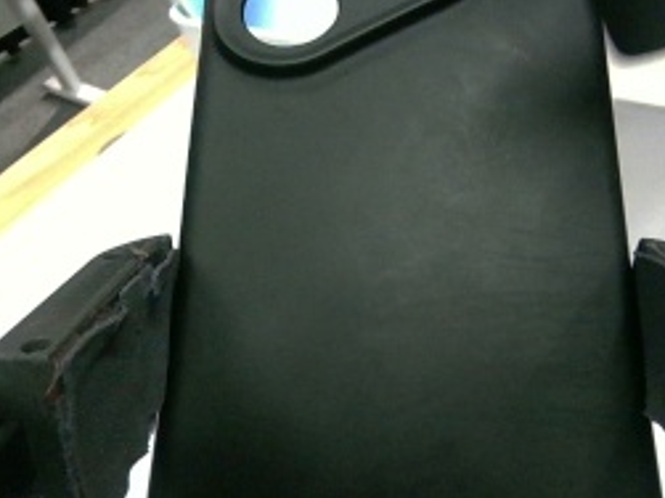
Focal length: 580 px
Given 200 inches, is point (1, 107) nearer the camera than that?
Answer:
yes
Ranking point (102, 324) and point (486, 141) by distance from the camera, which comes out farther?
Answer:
point (486, 141)
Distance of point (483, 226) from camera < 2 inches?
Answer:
no
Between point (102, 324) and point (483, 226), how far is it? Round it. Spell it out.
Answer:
two inches
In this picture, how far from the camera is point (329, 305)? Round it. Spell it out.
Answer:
three inches
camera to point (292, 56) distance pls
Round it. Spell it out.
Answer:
four inches
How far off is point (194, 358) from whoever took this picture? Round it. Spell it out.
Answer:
three inches
